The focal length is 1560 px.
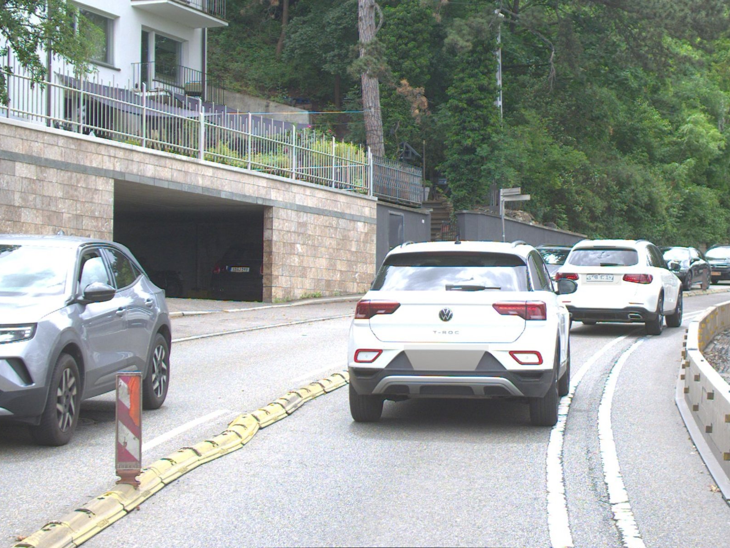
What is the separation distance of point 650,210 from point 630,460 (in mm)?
47499

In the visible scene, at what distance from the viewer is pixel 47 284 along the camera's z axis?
1395 centimetres

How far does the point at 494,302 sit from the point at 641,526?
3.81 meters

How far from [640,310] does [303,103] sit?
30.9 meters

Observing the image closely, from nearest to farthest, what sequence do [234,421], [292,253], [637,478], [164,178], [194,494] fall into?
[194,494], [637,478], [234,421], [164,178], [292,253]

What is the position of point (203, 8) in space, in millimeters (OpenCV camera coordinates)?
(-5148, -8404, 49969)

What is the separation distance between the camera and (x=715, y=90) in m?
70.6

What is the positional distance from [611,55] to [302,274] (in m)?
23.8

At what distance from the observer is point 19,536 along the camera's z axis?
8157 mm

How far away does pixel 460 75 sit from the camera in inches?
2166

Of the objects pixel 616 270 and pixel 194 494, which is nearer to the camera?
pixel 194 494

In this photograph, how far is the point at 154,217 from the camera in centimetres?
4145

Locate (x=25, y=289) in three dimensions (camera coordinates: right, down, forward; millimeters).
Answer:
(-3021, 137, 13937)

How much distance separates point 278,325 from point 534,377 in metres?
15.3

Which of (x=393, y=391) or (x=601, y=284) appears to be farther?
(x=601, y=284)

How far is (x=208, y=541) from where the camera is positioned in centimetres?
812

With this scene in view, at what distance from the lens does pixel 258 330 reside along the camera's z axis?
25974 millimetres

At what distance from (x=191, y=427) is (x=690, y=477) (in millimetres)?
4287

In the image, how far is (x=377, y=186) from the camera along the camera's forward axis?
40.1 meters

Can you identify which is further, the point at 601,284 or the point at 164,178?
the point at 164,178

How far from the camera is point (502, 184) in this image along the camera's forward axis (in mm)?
50978

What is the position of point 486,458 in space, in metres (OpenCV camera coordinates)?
(0.90, 1.34, 11.49)

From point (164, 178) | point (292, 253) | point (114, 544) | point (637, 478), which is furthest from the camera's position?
point (292, 253)
